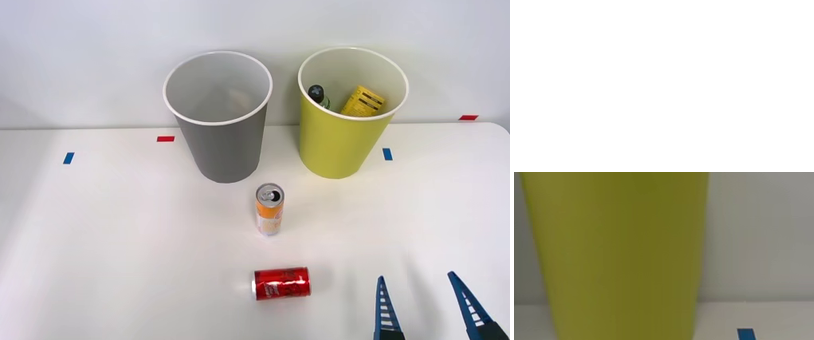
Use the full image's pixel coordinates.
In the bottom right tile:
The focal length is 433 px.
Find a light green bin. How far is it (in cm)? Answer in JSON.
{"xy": [618, 247], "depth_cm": 38.7}
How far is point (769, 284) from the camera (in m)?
0.596
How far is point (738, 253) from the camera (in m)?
0.580
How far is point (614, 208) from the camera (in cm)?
37.1
